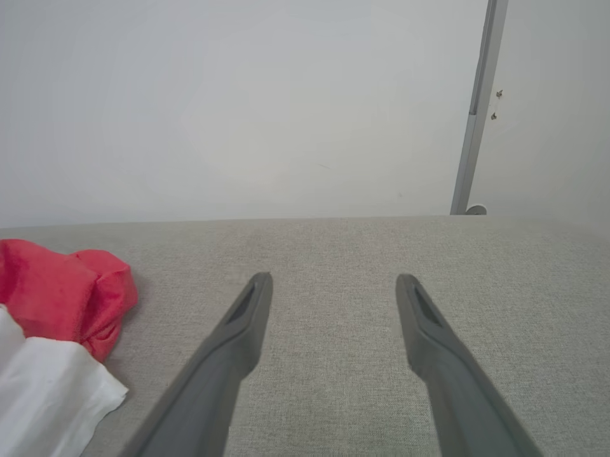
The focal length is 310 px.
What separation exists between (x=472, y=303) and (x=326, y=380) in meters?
0.15

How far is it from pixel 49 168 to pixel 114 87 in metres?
0.22

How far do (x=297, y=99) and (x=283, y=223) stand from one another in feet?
0.76

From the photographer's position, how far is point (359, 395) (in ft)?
0.69

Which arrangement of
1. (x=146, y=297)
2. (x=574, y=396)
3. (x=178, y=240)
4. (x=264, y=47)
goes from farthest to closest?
(x=264, y=47)
(x=178, y=240)
(x=146, y=297)
(x=574, y=396)

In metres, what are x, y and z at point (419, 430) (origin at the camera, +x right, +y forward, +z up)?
(0.071, 0.189, -0.127)

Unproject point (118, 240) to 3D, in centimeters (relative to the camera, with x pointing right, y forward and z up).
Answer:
(-24.4, 42.6, -1.6)

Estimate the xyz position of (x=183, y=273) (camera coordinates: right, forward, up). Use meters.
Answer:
(-0.127, 0.338, -0.047)

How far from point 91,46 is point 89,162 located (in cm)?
20.3

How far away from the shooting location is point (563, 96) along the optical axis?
0.54 metres

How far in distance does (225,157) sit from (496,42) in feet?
1.65

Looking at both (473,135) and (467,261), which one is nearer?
(467,261)

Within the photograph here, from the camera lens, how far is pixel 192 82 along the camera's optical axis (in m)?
0.52

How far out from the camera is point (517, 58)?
51.2cm

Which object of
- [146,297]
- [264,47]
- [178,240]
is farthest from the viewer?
[264,47]

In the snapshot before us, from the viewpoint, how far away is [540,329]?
0.24m

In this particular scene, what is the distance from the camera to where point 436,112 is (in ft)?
1.71

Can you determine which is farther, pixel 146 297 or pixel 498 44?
pixel 498 44

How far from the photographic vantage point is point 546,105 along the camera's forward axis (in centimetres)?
54.8

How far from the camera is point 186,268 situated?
1.127 feet

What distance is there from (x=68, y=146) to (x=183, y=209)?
0.23 m

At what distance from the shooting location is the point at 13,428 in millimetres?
173

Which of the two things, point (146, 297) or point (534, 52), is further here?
point (534, 52)
